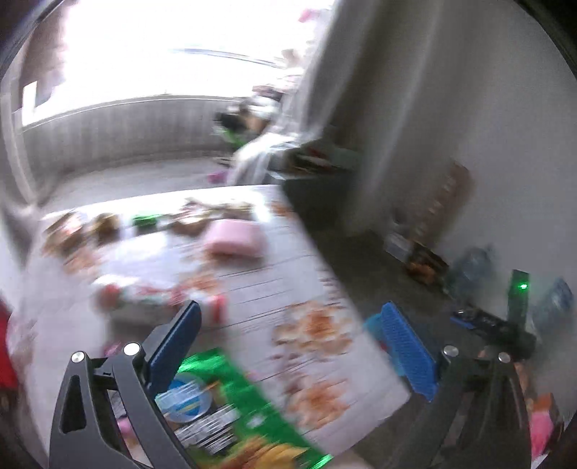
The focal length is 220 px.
[request] Which one is closer up, the spot at <325, 363> or the soft pink cushion at pixel <234, 242>?
[reply] spot at <325, 363>
[request] in the picture how much farther away the spot at <195, 78> is than the glossy green snack packet at pixel <245, 408>
(in inches) Just the number.
[reply] 46.2
[request] From where this photo was taken, how far away is the spot at <130, 88> (inches)? Just the number.
[reply] 43.1
[request] Which object lies further away from the lens, the spot at <148, 240> or the spot at <249, 55>?
[reply] spot at <249, 55>
[request] Which is farther from the spot the photo was taken from, the spot at <366, 360> or the spot at <199, 191>?
[reply] spot at <199, 191>
